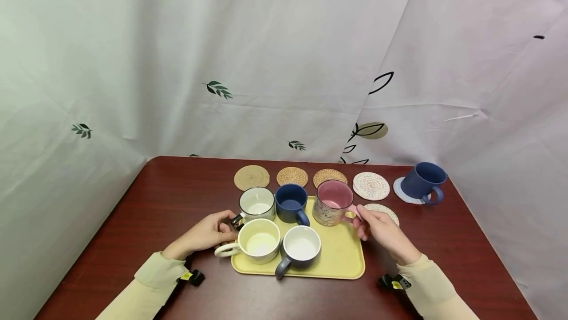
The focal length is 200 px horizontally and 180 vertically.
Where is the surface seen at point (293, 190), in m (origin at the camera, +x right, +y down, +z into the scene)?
(0.016, 0.094, 0.576)

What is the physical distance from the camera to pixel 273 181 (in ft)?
2.090

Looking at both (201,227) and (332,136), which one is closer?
(201,227)

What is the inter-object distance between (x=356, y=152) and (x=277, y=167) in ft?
0.862

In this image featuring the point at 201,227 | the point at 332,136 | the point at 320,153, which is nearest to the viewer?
the point at 201,227

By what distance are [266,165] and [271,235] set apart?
26.8 cm

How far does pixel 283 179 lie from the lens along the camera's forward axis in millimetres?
641

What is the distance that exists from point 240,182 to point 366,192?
37.8 cm

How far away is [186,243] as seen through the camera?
428 millimetres

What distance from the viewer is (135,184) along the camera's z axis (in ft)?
2.042

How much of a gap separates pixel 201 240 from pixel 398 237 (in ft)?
1.322

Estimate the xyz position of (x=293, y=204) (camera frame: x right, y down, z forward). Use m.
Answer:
(0.013, 0.134, 0.568)

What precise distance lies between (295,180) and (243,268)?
0.968ft

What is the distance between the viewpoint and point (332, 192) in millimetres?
484

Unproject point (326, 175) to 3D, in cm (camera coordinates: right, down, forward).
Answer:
(12.2, 5.4, 65.3)

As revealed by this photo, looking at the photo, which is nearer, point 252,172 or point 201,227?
point 201,227

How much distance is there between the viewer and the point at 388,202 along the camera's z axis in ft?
1.946

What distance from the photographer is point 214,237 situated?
1.495 ft

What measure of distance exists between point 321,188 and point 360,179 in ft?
0.729

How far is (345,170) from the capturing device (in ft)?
2.215

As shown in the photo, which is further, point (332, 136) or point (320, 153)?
point (320, 153)

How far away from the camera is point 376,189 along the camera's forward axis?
2.009ft

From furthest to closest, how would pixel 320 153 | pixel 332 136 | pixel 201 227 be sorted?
pixel 320 153 → pixel 332 136 → pixel 201 227
